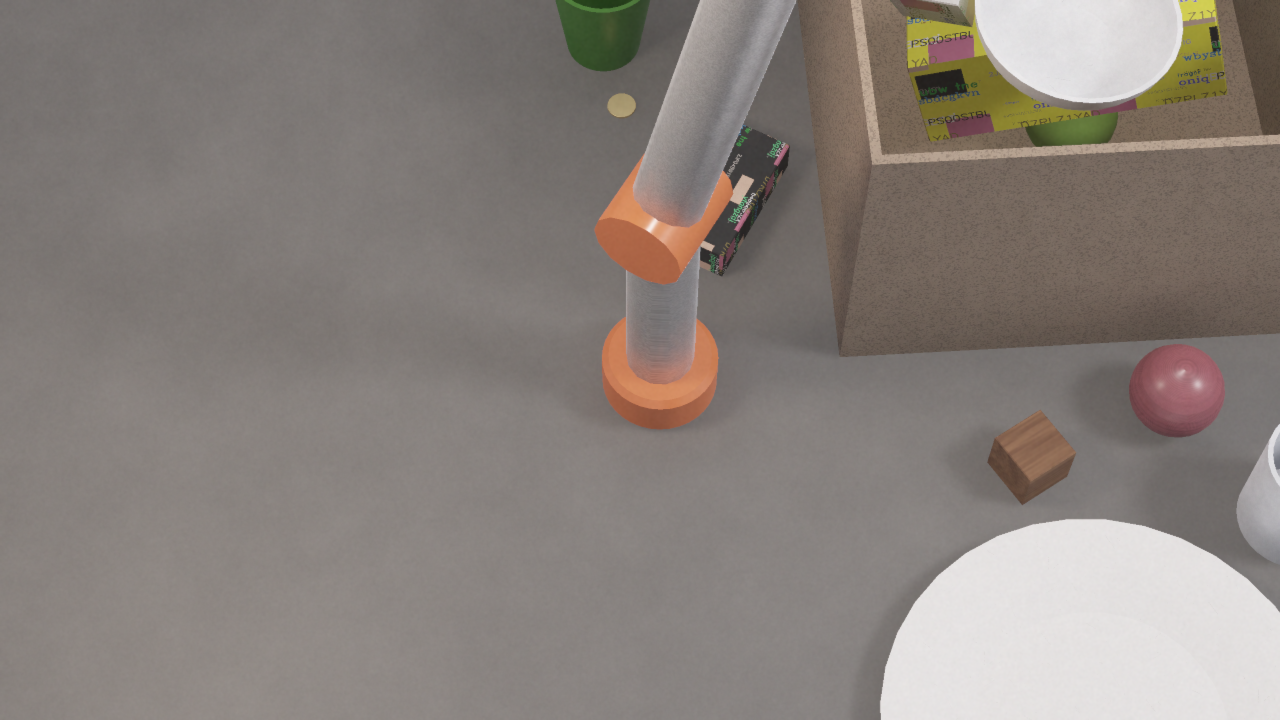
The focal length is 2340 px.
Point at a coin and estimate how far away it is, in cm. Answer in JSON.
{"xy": [621, 105], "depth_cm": 154.7}
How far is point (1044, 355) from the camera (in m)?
1.462
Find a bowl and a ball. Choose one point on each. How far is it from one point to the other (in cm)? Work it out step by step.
Bowl: pixel (1080, 47), depth ≈ 139.1 cm
Ball: pixel (1176, 390), depth ≈ 139.1 cm
Difference across the image ≈ 21.1 cm
Depth difference = 139.1 − 139.1 = 0.0 cm
Straight-line distance = √(difference across the image² + depth difference²) = √(21.1² + 0.0²) = 21.1 cm
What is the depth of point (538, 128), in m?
1.540
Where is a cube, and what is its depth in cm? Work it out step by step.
Pixel: (1031, 457)
Edges: (1002, 480), (1059, 434)
Span in the image = √((1059 − 1002)² + (480 − 434)²) = 73 px
True span ≈ 4.5 cm
Depth = focal length × true span ÷ span in the image = 2340 × 4.5 ÷ 73 = 144.2 cm
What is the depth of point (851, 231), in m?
1.370
